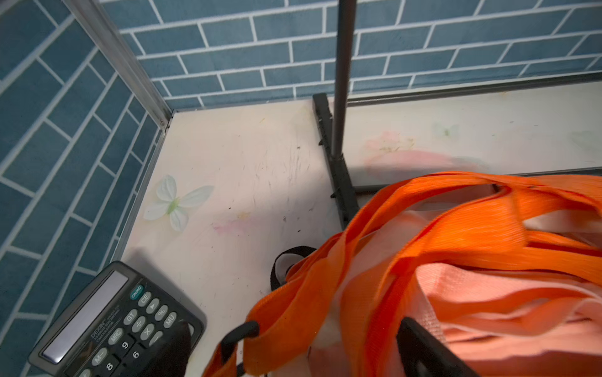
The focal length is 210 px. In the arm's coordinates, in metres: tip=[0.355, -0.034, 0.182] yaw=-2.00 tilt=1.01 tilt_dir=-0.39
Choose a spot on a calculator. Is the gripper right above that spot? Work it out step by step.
Calculator: at (122, 313)
Where the gripper would land: (305, 332)
Offset right in the image ≈ -0.214 m
Offset up in the image ≈ 0.020 m
Image right, in the arm's axes = (cos(yaw), sin(yaw)) = (cos(-2.00), sin(-2.00)) = (-0.416, -0.909)
Image up, in the arm's axes = (-sin(yaw), cos(yaw)) = (0.909, -0.416)
Move = offset right × image right + offset up × image up = -0.214 × (-0.416, -0.909) + 0.020 × (0.909, -0.416) = (0.107, 0.186) m
Target = tip + move = (0.355, -0.034) + (0.107, 0.186) = (0.462, 0.152) m
Distance to move = √(0.107² + 0.186²) = 0.215 m
Lined up (within 0.02 m)? 0.215 ≥ 0.02, so no
